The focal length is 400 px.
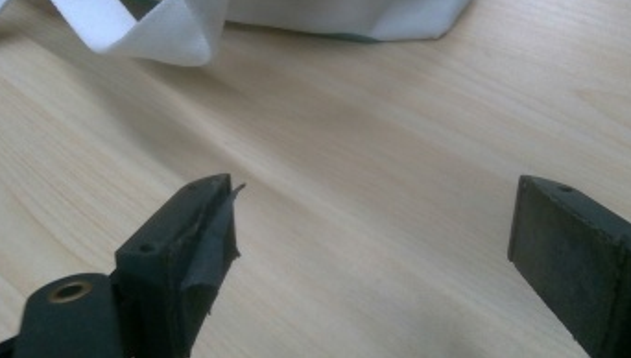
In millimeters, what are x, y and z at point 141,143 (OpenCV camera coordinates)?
(-80, -17, 187)

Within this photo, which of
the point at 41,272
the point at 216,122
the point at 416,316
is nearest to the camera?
the point at 416,316

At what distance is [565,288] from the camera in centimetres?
7.7

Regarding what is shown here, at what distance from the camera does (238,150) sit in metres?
0.18

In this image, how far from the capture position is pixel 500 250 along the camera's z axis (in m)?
0.14

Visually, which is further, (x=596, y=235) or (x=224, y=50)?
(x=224, y=50)

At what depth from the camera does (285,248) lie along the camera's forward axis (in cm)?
14.9

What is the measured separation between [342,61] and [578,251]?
0.15 m

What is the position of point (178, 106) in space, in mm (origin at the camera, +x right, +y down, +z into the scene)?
(-66, -36, 197)

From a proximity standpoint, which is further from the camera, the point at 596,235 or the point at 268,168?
the point at 268,168

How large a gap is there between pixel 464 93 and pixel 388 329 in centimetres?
10.8

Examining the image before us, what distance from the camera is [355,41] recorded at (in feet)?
0.67

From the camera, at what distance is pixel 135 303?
0.07 meters

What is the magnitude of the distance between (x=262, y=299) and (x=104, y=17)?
0.15 metres

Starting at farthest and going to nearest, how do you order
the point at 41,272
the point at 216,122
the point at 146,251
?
1. the point at 216,122
2. the point at 41,272
3. the point at 146,251

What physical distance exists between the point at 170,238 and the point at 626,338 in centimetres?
7.8

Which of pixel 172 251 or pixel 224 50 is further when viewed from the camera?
pixel 224 50

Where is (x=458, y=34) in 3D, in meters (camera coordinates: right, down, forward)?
(0.072, -0.073, 0.196)

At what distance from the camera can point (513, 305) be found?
127 millimetres

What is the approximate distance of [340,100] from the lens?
0.18 meters

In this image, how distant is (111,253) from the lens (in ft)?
0.52

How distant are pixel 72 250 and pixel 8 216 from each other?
0.04 metres

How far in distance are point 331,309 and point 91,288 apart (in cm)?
8.6
